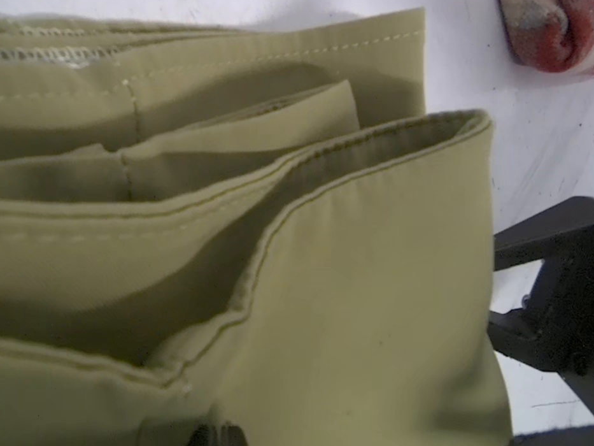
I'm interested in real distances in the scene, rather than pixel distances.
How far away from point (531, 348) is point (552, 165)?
0.560 feet

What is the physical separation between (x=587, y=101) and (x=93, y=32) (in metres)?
0.415

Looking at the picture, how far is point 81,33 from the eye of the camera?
0.274 ft

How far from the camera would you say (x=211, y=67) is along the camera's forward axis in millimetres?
102

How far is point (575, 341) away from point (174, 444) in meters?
0.173

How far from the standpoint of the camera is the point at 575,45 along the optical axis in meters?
0.264

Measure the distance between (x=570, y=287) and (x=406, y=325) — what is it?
0.093 meters

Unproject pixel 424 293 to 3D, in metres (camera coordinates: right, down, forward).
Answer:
(0.033, 0.018, 0.129)

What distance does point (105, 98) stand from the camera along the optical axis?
0.270ft

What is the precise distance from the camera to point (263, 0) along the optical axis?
0.412ft

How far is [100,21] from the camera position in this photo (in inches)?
3.43

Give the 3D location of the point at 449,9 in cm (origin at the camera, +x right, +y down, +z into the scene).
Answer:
(7.1, -9.7, 22.4)

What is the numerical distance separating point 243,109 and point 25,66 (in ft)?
0.169

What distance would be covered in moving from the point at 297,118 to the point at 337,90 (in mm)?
17

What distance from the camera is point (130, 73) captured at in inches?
3.43

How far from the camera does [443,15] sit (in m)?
0.220

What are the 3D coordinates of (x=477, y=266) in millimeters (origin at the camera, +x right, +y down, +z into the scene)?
(50, 11, 140)

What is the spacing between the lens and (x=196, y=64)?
0.326 ft
